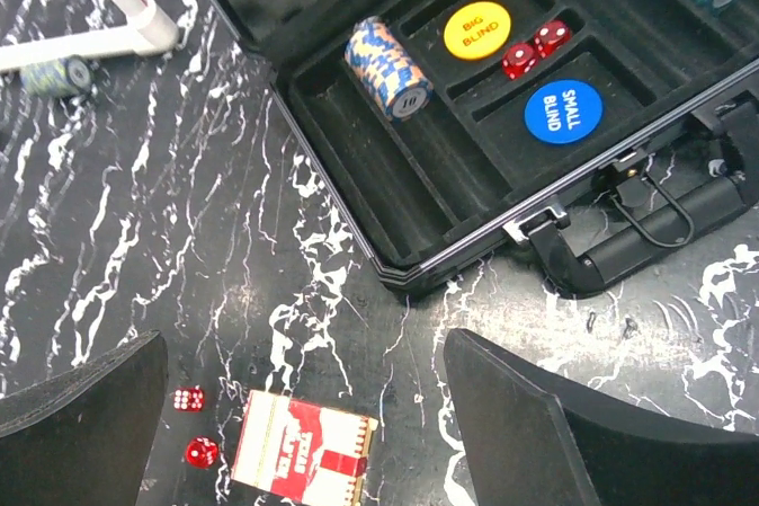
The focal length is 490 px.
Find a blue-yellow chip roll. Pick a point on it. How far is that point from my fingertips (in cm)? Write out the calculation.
Where the fingertips would meet: at (307, 338), depth ≈ 14.9 cm
Blue-yellow chip roll: at (398, 85), depth ≈ 34.8 cm
Ahead = object depth - fingertip depth = 34.8 - 14.9 = 19.9 cm
Right of the fingertips ≈ 6.2 cm
Down from the fingertips ≈ -15.5 cm
Distance = √(ahead² + right² + down²) = √(19.9² + 6.2² + (-15.5)²) = 26.0 cm
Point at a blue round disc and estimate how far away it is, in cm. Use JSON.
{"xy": [563, 107], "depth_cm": 33.6}
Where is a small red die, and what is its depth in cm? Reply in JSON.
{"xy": [553, 34], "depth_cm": 33.8}
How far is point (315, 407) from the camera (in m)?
0.343
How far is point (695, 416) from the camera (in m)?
0.280
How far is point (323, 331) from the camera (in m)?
0.376
